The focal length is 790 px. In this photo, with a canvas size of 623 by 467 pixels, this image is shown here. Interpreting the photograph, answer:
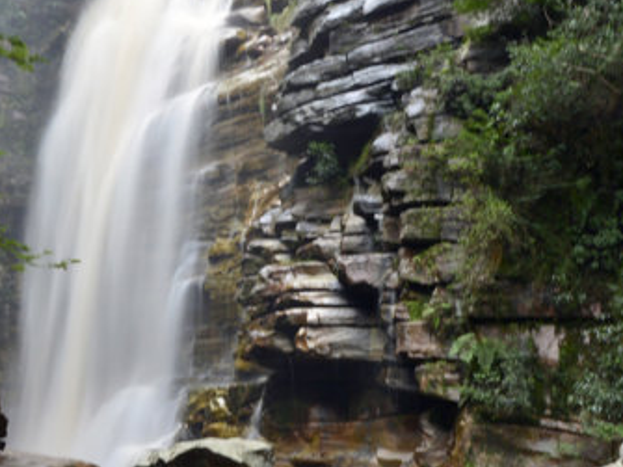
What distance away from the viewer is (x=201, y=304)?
23441mm

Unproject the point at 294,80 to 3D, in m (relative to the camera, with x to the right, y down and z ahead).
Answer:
(-0.47, -3.94, 21.01)

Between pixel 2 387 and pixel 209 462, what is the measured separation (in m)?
25.5

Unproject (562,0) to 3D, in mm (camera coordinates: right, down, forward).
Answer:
(5140, -4738, 17044)

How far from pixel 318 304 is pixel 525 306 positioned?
15.5 ft

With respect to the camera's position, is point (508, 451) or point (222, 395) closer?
point (508, 451)

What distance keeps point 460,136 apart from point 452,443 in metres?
6.27

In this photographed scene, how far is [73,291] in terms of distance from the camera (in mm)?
27140

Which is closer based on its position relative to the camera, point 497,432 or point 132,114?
point 497,432

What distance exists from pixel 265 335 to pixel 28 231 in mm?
16241

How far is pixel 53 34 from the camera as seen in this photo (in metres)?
37.3

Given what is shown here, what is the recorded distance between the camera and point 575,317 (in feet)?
49.0

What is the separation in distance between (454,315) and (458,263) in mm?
1045

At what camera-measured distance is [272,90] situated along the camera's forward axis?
25.0 meters

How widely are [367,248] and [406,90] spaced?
12.7 ft

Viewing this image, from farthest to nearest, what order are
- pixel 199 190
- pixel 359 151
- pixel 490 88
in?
pixel 199 190 > pixel 359 151 > pixel 490 88

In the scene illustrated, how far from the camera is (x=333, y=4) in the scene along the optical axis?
69.4 ft

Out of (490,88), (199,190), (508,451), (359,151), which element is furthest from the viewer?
(199,190)

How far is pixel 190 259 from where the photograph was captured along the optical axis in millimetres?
24657

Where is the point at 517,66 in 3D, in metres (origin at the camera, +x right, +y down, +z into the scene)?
(4.09, -3.29, 16.33)

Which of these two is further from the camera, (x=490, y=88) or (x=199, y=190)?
(x=199, y=190)

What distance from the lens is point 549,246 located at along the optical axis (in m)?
15.6

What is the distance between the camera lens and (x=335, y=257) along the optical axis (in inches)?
722
